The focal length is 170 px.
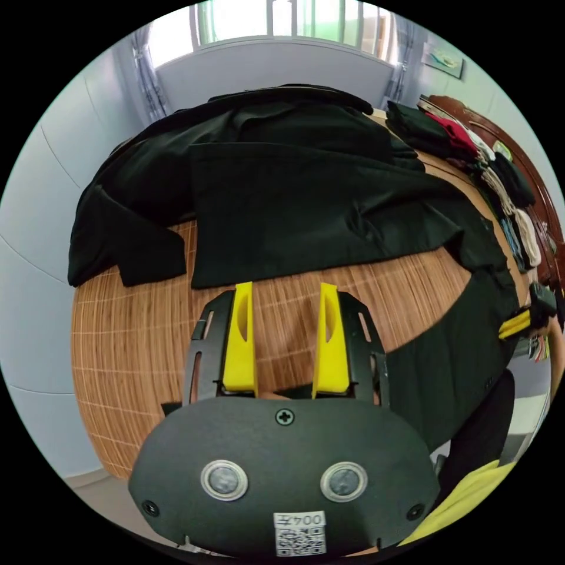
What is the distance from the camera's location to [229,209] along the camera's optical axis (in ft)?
0.786

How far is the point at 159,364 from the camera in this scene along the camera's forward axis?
0.589 ft

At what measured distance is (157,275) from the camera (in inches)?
8.51

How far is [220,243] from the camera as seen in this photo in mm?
232

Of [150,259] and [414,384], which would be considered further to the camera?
[150,259]

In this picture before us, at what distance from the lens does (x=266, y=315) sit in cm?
20.9

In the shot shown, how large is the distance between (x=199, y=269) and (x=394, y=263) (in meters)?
0.303

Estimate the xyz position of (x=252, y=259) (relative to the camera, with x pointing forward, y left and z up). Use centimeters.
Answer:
(23.0, 4.5, 4.0)

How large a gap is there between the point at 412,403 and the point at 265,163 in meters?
0.409

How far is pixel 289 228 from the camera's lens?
24.5 centimetres

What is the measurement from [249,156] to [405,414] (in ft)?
1.411

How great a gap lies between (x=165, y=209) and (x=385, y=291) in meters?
0.370

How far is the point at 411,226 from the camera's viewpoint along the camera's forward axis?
255mm

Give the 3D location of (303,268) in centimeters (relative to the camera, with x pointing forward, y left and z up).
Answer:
(22.8, -2.7, 2.8)

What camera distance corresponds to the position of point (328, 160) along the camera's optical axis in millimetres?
225

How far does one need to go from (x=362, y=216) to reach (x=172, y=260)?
31.8 cm

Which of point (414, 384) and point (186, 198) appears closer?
point (414, 384)

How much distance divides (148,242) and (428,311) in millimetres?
450

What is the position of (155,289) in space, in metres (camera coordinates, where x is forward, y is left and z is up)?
(0.215, 0.202, -0.003)

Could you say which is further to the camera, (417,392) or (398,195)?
(398,195)

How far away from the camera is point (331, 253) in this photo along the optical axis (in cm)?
23.4
